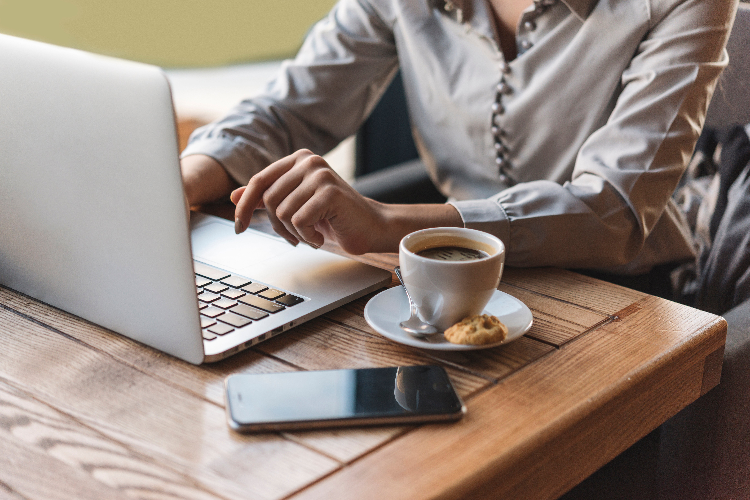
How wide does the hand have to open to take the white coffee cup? 7.6 centimeters
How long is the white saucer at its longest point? 13.1 centimeters
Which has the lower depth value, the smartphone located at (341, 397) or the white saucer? the smartphone
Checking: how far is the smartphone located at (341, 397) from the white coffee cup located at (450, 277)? 12.3 centimeters
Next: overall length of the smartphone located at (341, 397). 15.3 centimeters
